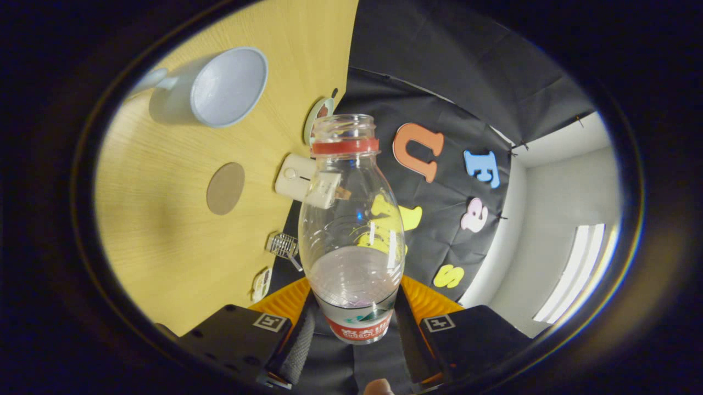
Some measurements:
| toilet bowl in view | no |
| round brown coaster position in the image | (x=225, y=188) |
